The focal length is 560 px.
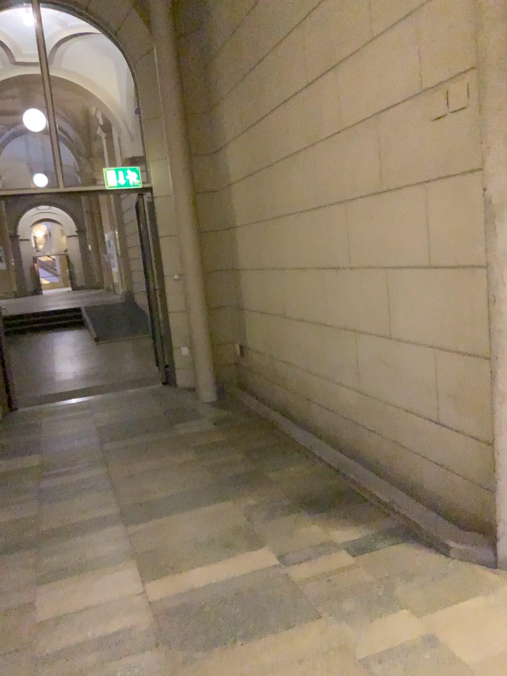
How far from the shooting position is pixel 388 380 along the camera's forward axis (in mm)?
3258

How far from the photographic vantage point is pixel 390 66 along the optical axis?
281 cm

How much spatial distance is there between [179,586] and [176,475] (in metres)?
1.27

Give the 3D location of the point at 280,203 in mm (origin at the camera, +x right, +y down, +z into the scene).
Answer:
(211, -975, 4320)

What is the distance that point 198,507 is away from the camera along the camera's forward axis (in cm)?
318

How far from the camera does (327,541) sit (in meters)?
2.69

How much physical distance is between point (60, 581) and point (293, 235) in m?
2.72

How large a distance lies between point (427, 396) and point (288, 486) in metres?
1.02

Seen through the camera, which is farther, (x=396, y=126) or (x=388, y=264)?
(x=388, y=264)

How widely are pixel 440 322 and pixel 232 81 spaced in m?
3.28

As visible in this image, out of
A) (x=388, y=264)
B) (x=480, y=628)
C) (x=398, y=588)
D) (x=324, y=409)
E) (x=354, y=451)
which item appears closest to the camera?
(x=480, y=628)

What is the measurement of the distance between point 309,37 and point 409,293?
1.81 metres

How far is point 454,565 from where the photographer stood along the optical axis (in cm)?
240

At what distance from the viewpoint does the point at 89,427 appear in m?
4.85

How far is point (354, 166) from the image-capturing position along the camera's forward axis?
3.26 m

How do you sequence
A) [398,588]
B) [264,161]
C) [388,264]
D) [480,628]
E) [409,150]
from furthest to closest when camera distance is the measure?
[264,161] > [388,264] > [409,150] > [398,588] > [480,628]

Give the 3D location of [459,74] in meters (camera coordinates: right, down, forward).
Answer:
(0.86, -1.07, 2.34)

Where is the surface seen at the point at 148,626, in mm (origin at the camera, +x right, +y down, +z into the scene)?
(-406, 1149, 2193)

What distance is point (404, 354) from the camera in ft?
10.1

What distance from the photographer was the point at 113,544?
2.85 metres

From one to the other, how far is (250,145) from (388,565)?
3479 millimetres

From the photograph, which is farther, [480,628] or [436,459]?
[436,459]

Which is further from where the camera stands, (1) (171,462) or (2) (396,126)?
(1) (171,462)
